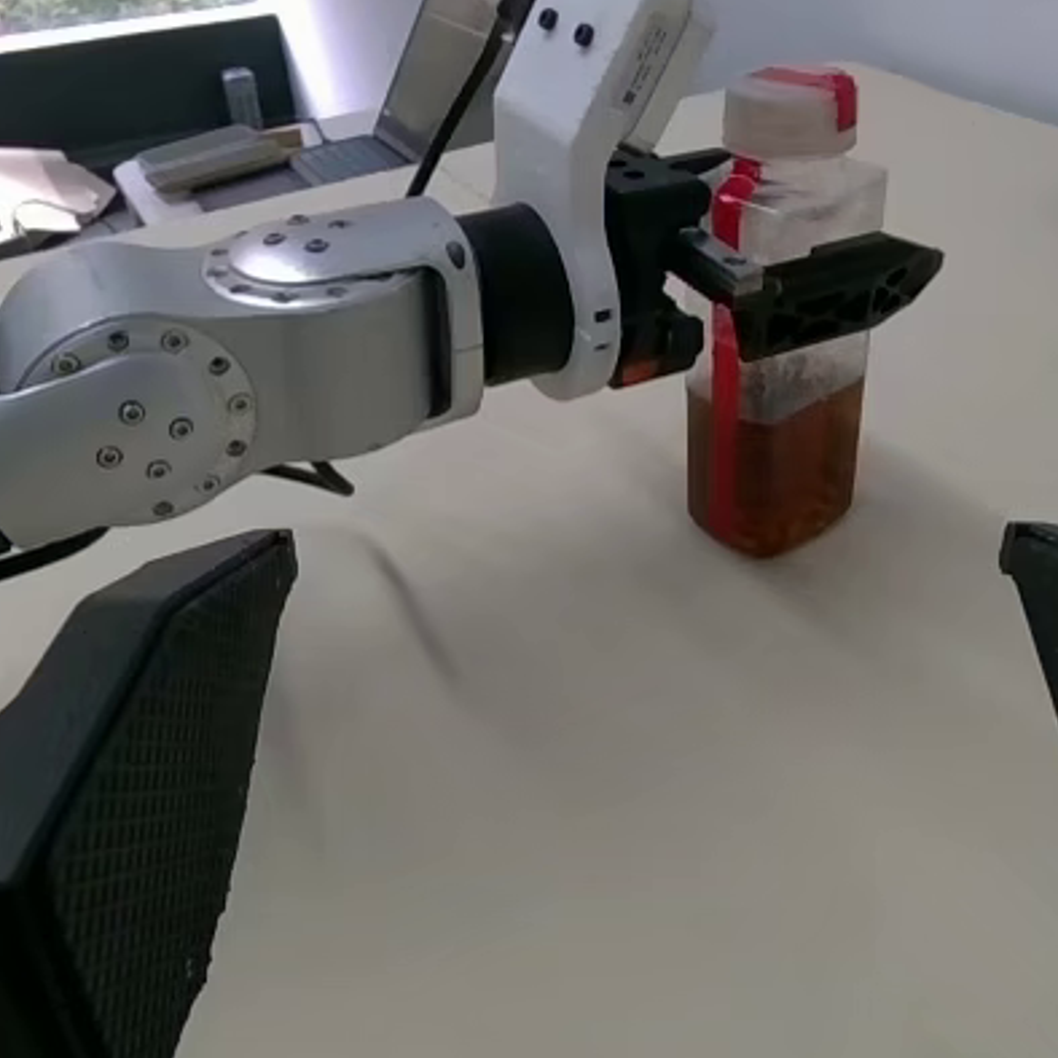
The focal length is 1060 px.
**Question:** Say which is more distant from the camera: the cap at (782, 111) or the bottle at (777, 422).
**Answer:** bottle

